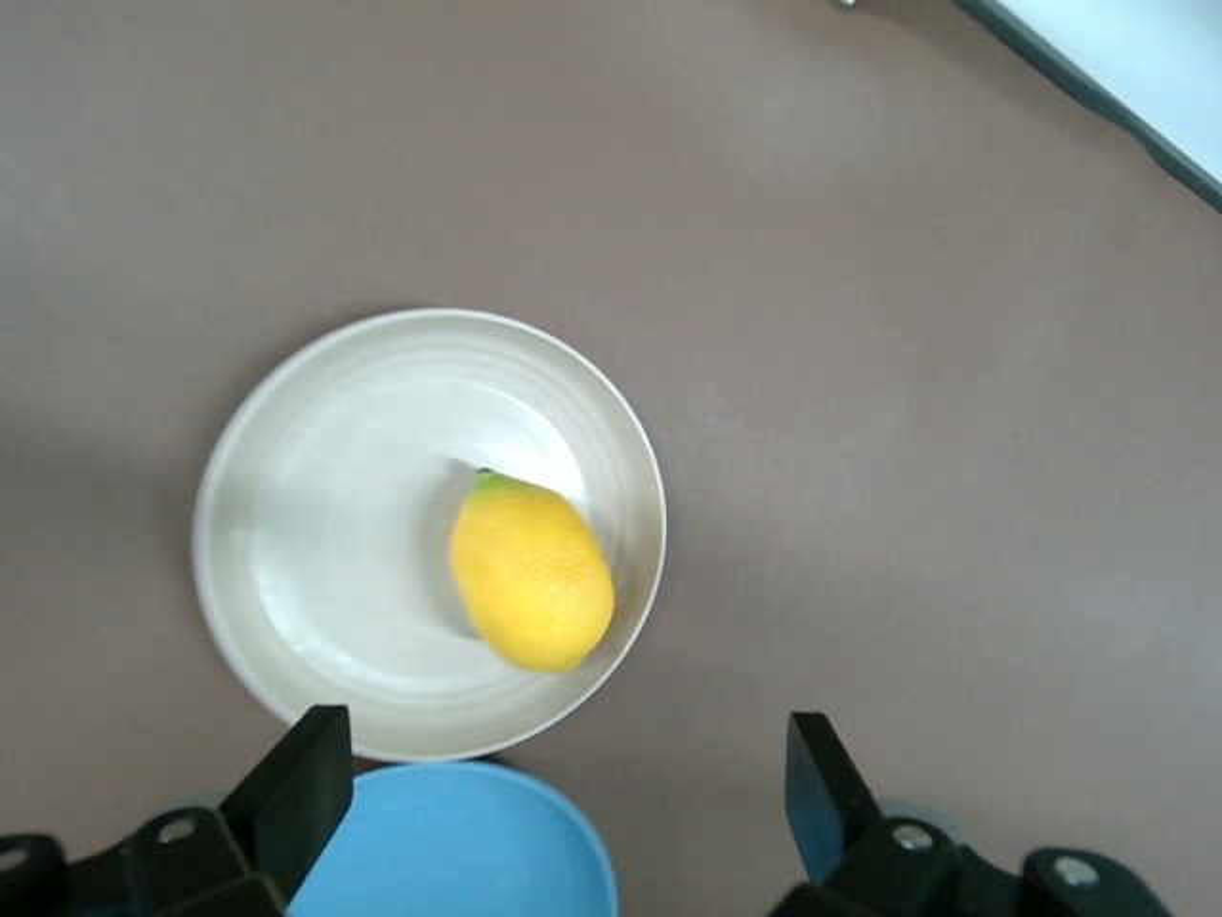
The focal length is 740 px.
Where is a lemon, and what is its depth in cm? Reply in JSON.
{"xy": [529, 574], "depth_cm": 29.1}
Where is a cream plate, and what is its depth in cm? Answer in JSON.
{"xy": [323, 574], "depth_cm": 31.6}
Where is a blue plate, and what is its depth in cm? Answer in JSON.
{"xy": [457, 849], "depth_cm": 34.9}
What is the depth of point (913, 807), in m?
0.454
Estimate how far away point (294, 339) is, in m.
0.308
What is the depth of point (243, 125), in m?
0.291
